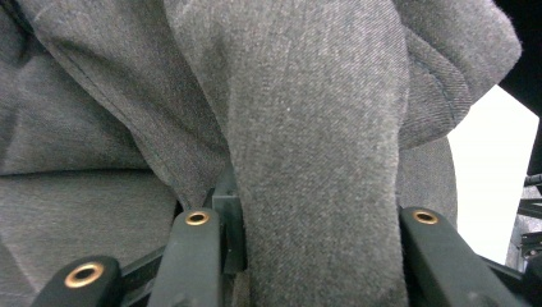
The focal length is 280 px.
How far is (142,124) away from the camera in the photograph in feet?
0.368

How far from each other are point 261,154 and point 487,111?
0.383 metres

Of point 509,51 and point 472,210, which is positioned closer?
point 509,51

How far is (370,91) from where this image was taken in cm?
6.5

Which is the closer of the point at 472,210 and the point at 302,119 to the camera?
the point at 302,119

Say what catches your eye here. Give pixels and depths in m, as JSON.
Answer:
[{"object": "garment", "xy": [320, 159], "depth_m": 0.064}]

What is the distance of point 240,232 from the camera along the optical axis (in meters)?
0.079

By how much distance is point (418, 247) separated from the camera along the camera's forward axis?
65mm

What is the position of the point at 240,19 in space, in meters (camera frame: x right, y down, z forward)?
(-0.007, -0.033, 0.067)

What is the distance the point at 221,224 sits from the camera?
78mm

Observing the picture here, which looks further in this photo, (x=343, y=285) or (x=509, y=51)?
(x=509, y=51)

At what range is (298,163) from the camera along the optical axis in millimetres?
65

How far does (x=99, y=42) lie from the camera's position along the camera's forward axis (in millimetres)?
95

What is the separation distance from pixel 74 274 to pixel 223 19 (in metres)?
0.068

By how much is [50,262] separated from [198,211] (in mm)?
107

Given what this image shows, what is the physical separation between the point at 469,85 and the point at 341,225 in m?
0.069

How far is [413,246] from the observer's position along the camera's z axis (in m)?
0.067

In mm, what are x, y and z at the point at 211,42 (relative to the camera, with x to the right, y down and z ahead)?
(-16, -29, 73)
